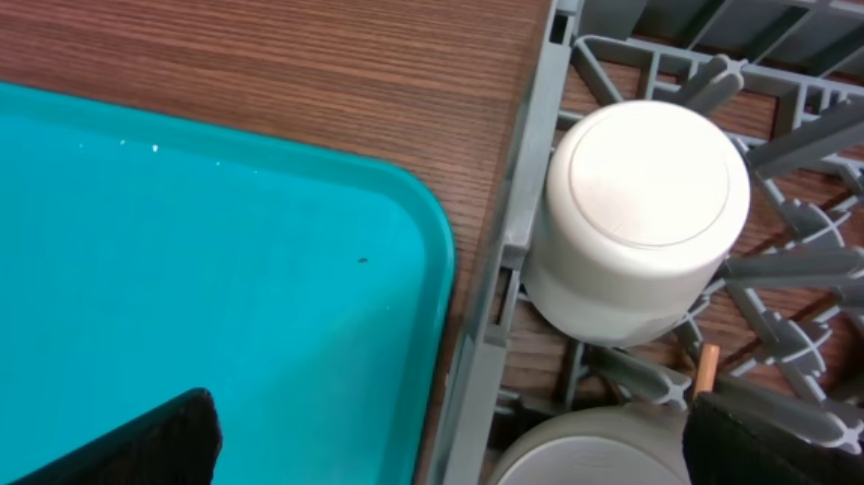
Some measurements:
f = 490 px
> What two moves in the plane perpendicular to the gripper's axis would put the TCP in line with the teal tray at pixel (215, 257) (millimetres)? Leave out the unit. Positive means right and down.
(-120, 41)
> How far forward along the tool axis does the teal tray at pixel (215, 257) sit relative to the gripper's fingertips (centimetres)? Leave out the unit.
14.8
